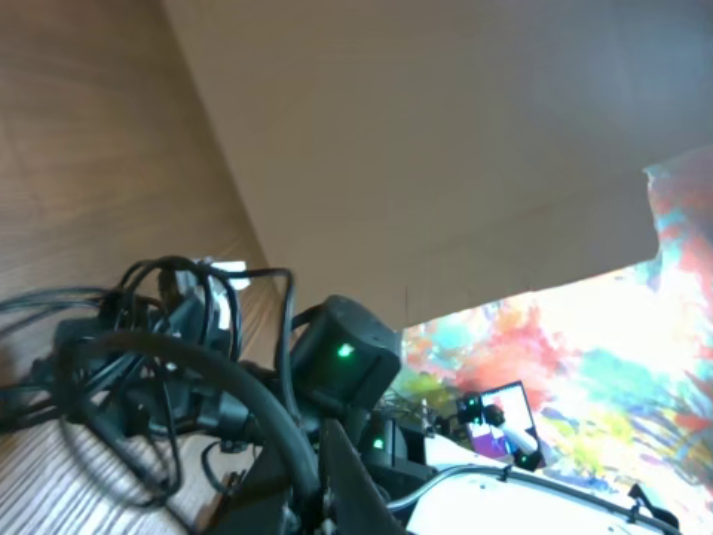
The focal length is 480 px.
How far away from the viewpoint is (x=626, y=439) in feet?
8.534

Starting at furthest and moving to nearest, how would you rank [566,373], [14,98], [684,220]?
[566,373]
[684,220]
[14,98]

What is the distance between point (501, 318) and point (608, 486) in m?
1.119

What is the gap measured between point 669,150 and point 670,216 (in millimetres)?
1726

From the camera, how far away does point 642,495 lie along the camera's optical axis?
1.299ft

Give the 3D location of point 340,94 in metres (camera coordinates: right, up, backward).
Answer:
(-0.027, 0.288, -0.802)

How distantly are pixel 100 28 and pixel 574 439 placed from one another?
281.1 cm

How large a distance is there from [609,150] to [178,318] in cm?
75.8

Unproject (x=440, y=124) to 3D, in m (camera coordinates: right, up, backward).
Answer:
(0.136, 0.235, -0.806)

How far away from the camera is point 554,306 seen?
2452mm

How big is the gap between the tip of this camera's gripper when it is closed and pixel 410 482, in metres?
0.276

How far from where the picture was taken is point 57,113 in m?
0.448

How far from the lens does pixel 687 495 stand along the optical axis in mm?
2653

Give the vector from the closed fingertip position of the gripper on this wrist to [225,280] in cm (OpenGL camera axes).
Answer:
(-8.7, 2.5, -25.1)

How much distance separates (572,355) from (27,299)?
8.419 feet

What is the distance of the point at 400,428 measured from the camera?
385 millimetres

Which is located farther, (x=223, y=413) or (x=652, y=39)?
(x=652, y=39)

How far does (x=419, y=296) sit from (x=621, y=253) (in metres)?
0.342

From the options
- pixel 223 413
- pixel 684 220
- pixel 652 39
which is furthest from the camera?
pixel 684 220

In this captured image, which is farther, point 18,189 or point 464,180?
point 464,180

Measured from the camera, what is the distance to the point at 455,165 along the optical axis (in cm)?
82.4

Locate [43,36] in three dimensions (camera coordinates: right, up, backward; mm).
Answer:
(-316, 234, -458)

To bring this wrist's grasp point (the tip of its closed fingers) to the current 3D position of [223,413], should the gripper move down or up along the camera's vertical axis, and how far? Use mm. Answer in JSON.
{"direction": "down", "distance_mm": 57}

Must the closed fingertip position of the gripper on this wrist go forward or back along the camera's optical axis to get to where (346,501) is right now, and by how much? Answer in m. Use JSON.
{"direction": "back", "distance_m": 0.034}

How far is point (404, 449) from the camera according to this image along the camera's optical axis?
366 mm

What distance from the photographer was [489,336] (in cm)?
254.2

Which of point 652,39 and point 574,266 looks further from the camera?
point 574,266
